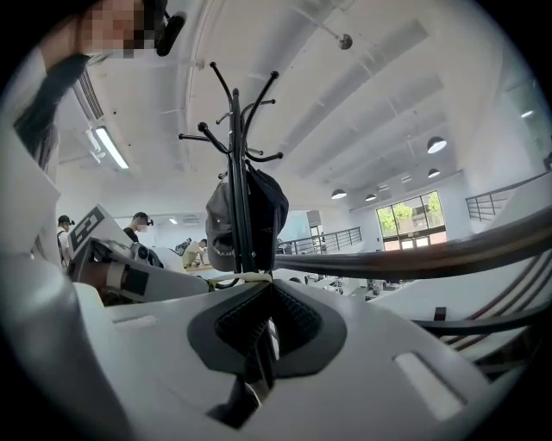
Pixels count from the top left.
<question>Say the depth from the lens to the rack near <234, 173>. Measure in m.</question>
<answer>Roughly 0.321m</answer>
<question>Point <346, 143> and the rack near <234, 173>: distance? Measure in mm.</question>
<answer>Roughly 4440mm</answer>
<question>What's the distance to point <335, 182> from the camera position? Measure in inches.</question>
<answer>Roughly 207.7in</answer>
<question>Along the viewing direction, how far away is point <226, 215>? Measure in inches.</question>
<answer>Roughly 12.8in</answer>
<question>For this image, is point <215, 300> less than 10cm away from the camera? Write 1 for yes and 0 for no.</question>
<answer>1</answer>
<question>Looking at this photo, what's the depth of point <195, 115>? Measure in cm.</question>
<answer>Roughly 188.7cm</answer>
